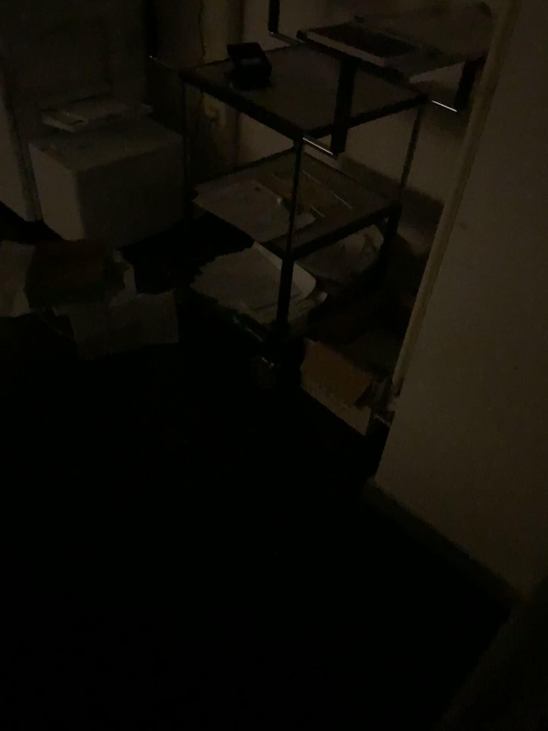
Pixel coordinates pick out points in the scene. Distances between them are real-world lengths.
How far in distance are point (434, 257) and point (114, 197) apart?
61.5 inches

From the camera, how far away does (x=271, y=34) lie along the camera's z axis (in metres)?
2.30

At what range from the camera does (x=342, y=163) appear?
2.12 m

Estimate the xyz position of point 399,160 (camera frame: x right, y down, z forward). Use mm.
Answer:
(444, -693, 2133)

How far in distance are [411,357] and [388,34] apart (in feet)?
2.42

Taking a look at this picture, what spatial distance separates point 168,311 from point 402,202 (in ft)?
3.13

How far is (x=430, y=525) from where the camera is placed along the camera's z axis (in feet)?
5.44

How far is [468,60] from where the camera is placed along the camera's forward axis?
52.5 inches

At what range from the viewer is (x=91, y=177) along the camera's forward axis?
235 centimetres

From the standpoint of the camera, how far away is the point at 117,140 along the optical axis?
2.49 metres

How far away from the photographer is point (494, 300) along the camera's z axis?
3.88ft

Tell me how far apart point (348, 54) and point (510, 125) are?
15.9 inches

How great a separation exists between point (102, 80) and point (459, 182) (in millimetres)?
1913

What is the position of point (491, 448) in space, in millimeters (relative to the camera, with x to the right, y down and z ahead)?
(488, 203, 1362)

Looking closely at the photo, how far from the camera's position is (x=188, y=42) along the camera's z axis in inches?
101

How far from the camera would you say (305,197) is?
6.30 feet

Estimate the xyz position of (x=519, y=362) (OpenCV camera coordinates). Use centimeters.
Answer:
(49, 1, 120)
